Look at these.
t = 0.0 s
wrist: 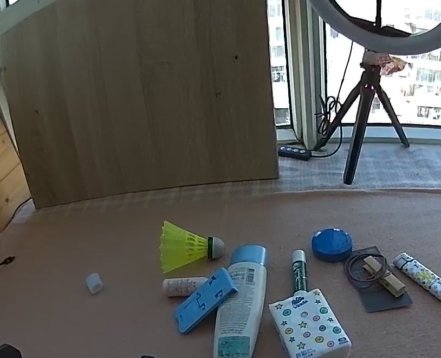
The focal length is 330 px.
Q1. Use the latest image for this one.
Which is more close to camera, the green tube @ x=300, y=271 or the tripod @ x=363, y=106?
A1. the green tube

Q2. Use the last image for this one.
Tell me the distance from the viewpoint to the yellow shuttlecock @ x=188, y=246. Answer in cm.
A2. 40.1 cm

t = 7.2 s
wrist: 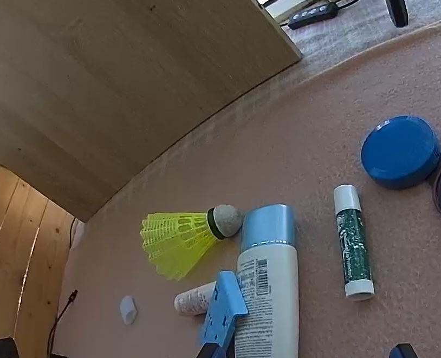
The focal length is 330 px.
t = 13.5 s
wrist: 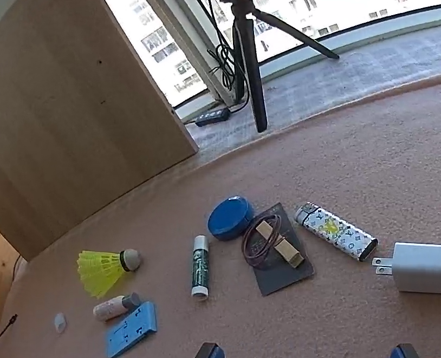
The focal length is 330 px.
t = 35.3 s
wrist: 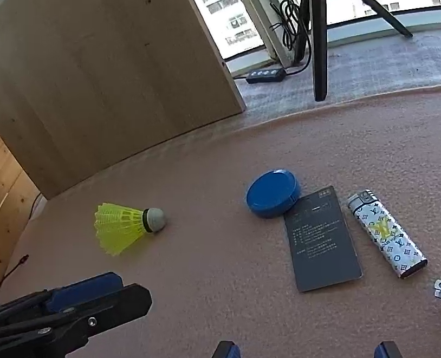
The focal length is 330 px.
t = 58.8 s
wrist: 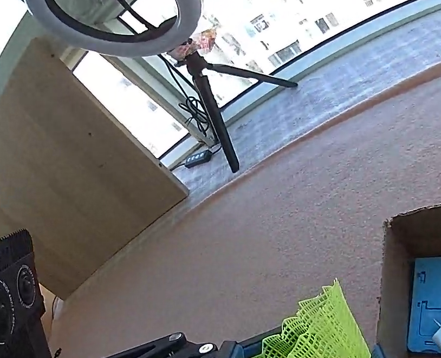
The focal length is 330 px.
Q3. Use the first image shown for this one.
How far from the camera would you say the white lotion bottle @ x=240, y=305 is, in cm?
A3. 31.2 cm

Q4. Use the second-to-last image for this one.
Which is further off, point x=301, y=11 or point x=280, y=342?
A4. point x=301, y=11

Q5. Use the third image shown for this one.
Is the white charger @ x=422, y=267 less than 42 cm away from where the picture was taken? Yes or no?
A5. yes

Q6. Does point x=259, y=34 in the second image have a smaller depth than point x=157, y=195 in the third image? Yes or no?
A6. yes

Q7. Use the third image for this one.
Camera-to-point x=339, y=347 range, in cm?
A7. 19.8 cm

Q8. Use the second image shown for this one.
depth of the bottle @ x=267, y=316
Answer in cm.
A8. 17.6 cm

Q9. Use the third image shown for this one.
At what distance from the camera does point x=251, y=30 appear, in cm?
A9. 43.1 cm

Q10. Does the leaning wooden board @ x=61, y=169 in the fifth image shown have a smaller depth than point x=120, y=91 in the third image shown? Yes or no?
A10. no

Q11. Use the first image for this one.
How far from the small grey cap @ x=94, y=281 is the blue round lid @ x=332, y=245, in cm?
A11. 31.6 cm

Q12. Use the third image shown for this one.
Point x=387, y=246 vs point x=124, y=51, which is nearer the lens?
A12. point x=387, y=246

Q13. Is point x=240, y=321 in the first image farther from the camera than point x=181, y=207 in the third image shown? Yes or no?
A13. no

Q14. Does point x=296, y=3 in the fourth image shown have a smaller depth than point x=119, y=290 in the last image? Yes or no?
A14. yes

